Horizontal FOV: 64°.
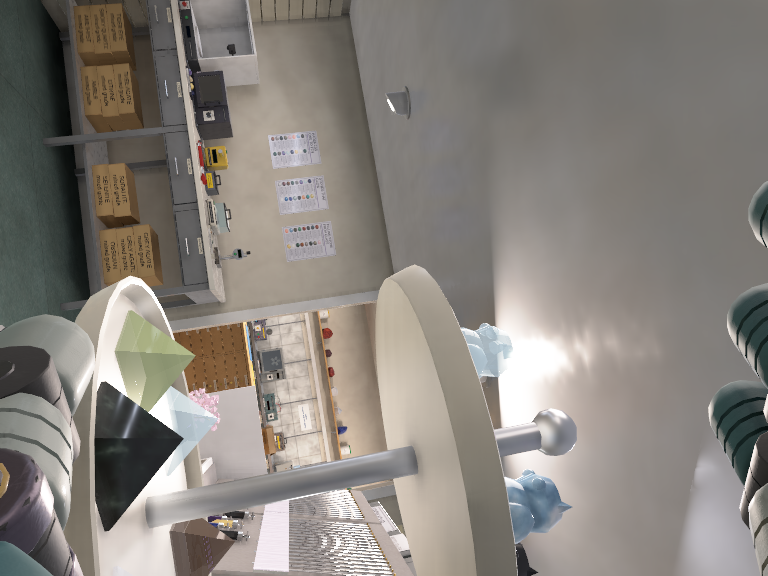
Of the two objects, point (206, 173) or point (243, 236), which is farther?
point (243, 236)

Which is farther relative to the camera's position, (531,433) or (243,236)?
(243,236)

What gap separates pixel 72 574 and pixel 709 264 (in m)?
1.331

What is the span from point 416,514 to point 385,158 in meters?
3.990

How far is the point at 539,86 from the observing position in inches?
72.87

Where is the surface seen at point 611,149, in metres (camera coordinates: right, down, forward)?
(0.566, -0.344, 1.525)

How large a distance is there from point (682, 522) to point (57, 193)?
3.780 m

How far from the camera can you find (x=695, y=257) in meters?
1.280

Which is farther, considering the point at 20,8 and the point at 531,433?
the point at 20,8

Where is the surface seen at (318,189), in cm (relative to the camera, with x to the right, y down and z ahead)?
(-48.3, -72.6, 452.1)

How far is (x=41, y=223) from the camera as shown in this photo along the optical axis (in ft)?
11.346

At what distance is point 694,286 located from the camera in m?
1.297

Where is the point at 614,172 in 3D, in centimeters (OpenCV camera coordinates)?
(57.4, -28.8, 152.7)

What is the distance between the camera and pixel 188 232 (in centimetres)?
372.9

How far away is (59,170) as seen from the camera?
3.907 meters

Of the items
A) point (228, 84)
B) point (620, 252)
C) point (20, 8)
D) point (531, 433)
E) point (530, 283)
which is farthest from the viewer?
point (228, 84)

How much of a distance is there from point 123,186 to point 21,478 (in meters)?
4.090

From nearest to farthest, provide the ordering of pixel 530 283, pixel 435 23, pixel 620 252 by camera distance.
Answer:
1. pixel 620 252
2. pixel 530 283
3. pixel 435 23

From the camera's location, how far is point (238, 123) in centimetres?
450.5

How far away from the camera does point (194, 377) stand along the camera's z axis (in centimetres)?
574.9

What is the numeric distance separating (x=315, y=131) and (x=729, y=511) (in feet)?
12.731

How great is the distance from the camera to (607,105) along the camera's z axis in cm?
151.4

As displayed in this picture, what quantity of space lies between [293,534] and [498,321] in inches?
68.34
